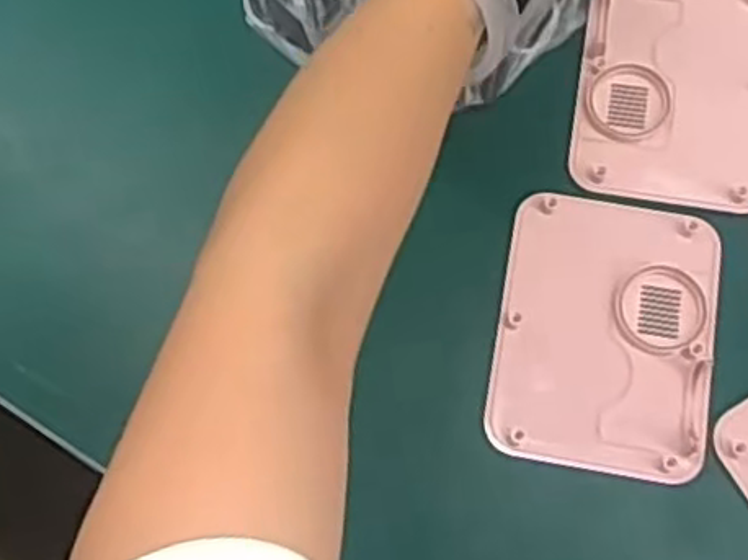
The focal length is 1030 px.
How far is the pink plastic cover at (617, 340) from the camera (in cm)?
47.2
